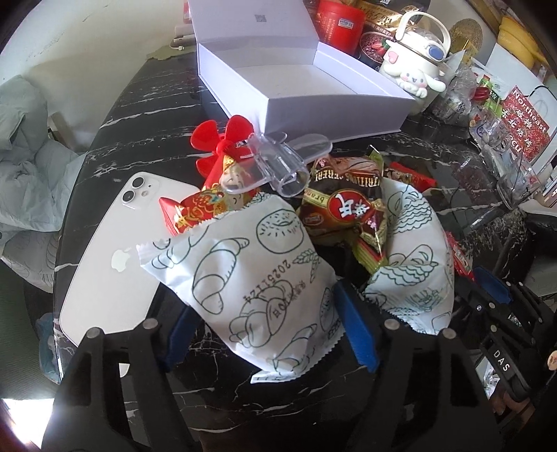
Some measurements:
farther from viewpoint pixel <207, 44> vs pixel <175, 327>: Pixel <207, 44>
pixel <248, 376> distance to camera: 100 mm
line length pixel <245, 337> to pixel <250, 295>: 18 mm
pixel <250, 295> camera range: 80 mm
